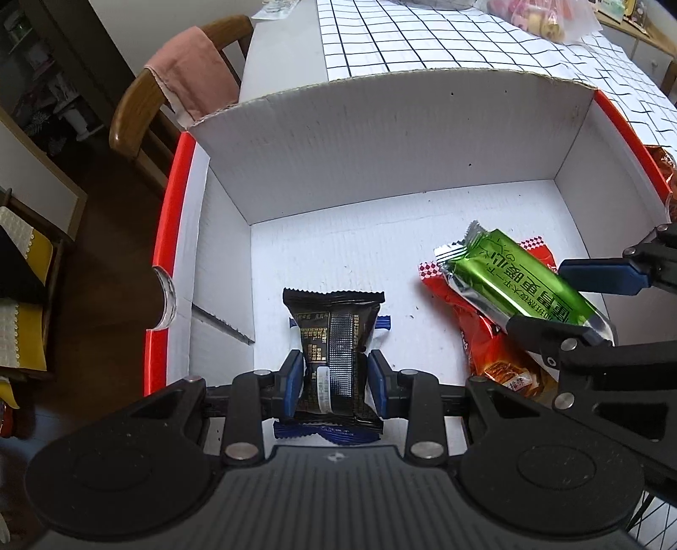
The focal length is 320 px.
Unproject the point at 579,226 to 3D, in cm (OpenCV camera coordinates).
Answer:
(20.3, -4.6, 20.2)

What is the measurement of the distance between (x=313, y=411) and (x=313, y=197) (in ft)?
0.496

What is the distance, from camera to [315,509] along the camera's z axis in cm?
4.4

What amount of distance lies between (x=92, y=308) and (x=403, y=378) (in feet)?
5.045

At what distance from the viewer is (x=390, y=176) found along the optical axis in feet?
0.715

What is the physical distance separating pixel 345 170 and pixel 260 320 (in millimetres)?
120

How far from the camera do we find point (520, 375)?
14.4 cm

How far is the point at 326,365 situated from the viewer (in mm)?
144

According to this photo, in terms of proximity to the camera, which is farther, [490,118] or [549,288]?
[490,118]

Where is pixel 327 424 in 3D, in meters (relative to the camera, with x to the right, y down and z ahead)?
(-0.004, 0.080, 0.166)

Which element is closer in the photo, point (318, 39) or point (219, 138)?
point (219, 138)

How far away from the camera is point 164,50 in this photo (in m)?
0.418

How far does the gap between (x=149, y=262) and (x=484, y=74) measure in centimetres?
135.4

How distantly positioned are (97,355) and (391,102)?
142.1 centimetres

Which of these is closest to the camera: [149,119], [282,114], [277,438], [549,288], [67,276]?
[549,288]

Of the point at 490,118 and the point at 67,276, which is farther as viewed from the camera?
the point at 67,276

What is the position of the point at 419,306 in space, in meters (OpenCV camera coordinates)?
(0.056, 0.017, 0.205)

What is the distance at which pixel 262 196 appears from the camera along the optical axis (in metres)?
0.221

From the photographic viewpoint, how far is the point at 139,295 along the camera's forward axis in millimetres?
1123

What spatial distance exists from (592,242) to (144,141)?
633 millimetres

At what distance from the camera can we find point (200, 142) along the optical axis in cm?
16.7

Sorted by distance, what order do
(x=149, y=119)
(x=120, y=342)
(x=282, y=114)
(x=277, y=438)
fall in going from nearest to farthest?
1. (x=282, y=114)
2. (x=277, y=438)
3. (x=149, y=119)
4. (x=120, y=342)

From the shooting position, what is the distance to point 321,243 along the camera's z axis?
0.234 metres
